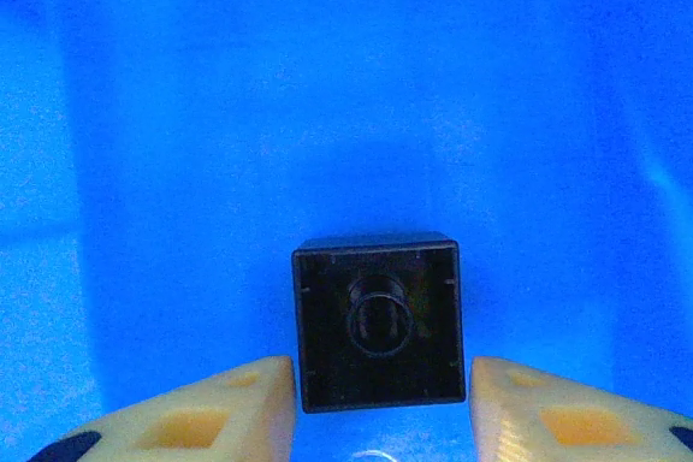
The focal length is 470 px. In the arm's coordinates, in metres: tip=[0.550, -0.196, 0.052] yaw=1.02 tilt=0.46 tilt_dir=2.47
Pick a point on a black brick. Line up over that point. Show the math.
Black brick: pixel (378, 323)
Spot straight below the gripper: (382, 381)
Error right in the image ~ -0.001 m
Error up in the image ~ 0.011 m
Image right, in the arm's axes = (cos(yaw), sin(yaw)) = (cos(1.02), sin(1.02)) = (0.523, 0.852)
Image up, in the arm's axes = (-sin(yaw), cos(yaw)) = (-0.852, 0.523)
Move = error right * image right + error up * image up = -0.001 * (0.523, 0.852) + 0.011 * (-0.852, 0.523) = (-0.010, 0.005) m
New position = tip + move = (0.550, -0.196) + (-0.010, 0.005) = (0.540, -0.191) m
Distance to move = sqrt((-0.010)**2 + 0.005**2) = 0.011 m
Lined up before the move (within 0.02 m)? 0.011 < 0.02, so yes
